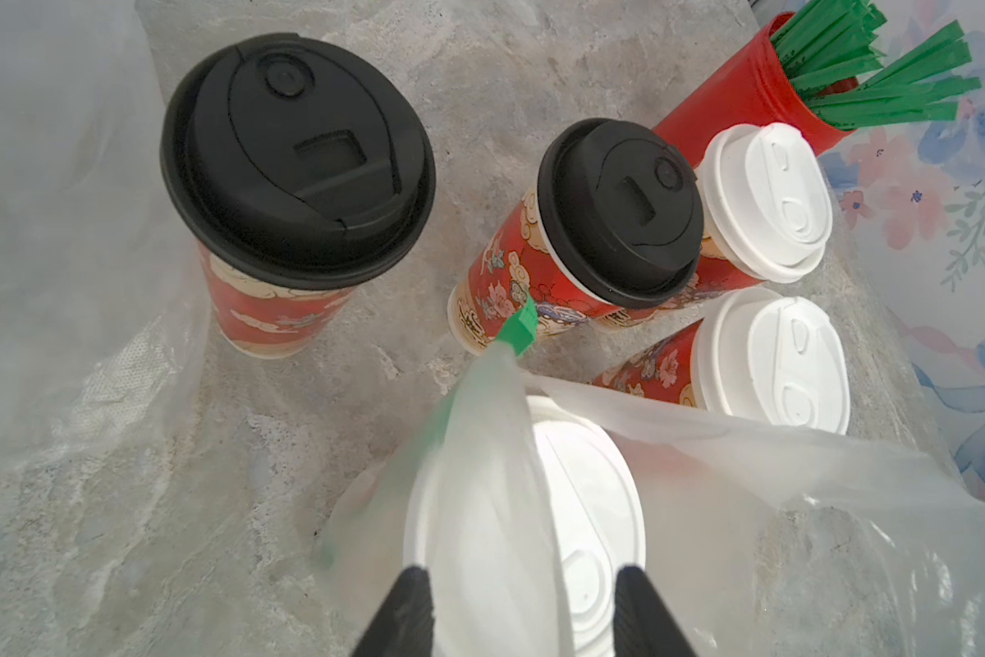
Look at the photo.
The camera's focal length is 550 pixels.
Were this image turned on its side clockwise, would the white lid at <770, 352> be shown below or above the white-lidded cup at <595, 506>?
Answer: Below.
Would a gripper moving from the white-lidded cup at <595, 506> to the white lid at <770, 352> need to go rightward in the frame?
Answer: Yes.
